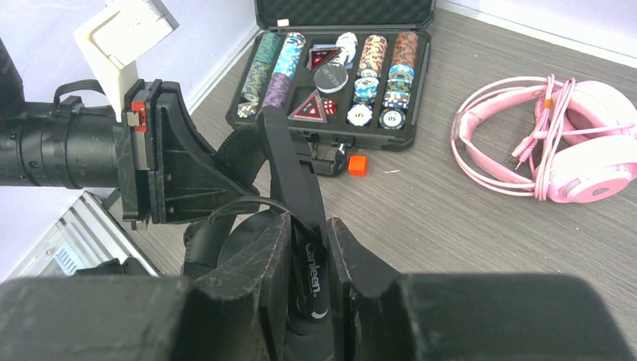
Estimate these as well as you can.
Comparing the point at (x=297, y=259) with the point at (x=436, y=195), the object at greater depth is the point at (x=436, y=195).
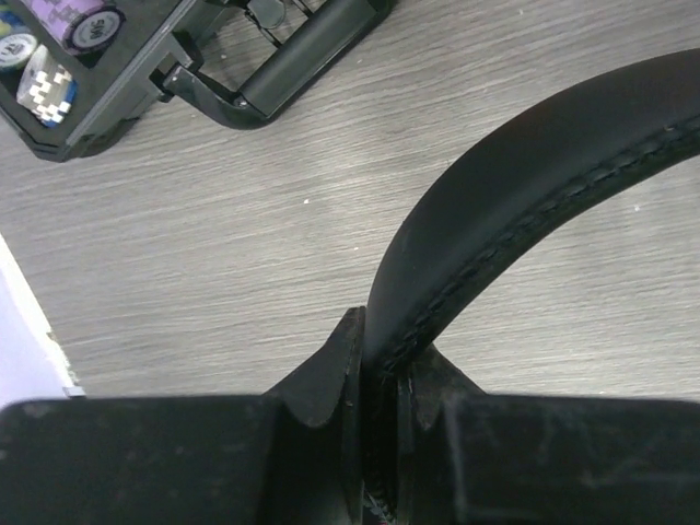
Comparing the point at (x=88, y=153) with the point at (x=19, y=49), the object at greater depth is the point at (x=88, y=153).
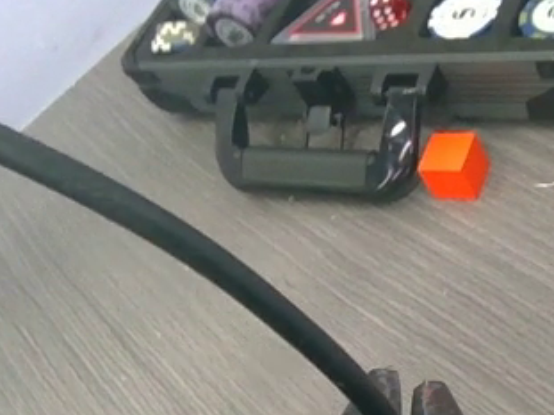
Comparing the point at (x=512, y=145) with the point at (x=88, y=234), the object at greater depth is the point at (x=88, y=234).
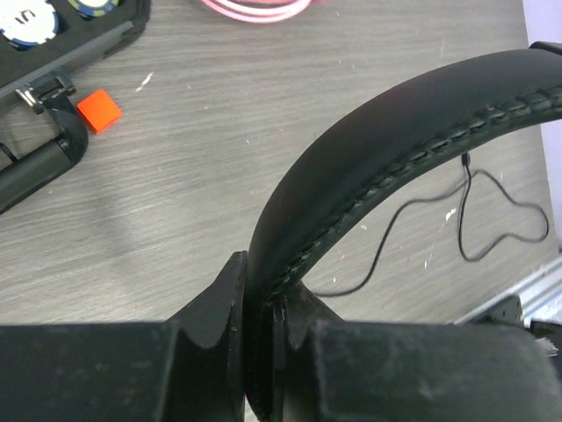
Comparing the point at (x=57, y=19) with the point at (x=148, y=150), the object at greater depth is the point at (x=148, y=150).
